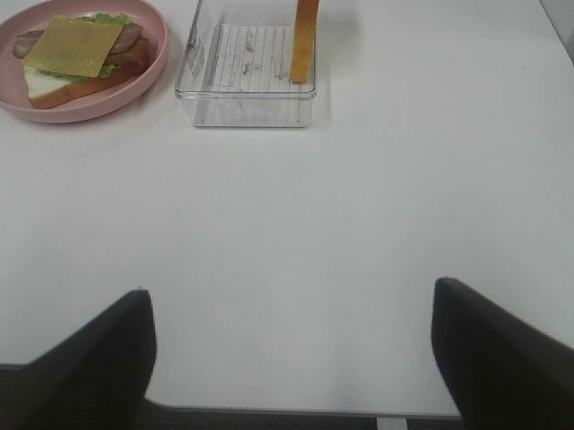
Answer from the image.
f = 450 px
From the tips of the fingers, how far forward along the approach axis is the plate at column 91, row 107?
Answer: Around 34.4 cm to go.
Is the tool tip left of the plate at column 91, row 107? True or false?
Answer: false
